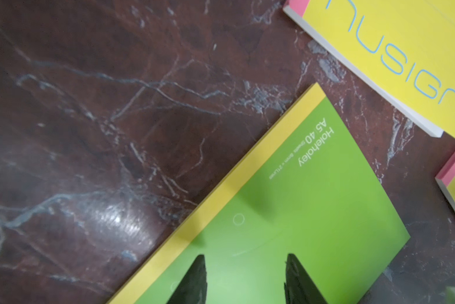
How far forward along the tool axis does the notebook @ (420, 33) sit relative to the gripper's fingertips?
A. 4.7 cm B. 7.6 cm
B

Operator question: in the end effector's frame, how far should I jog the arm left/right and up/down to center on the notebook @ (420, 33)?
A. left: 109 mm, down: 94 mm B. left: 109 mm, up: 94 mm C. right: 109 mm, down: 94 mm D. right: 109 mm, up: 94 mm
D

